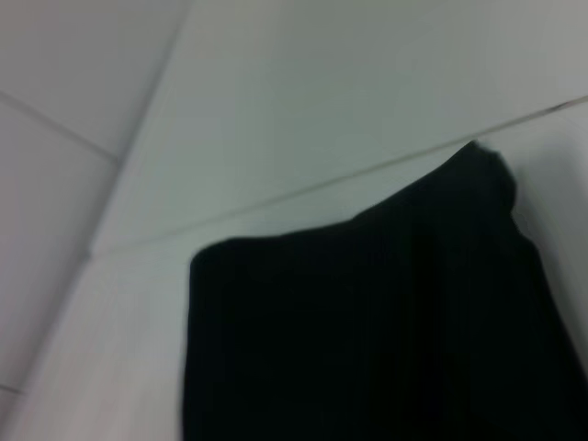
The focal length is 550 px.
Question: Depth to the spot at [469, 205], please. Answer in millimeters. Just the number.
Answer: 353

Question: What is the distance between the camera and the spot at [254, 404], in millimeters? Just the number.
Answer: 398

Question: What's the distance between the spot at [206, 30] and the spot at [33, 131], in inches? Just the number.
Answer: 11.8

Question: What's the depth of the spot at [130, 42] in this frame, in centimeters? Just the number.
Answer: 96.3

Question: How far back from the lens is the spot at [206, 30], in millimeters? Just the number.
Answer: 835

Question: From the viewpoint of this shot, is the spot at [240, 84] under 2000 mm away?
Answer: Yep.

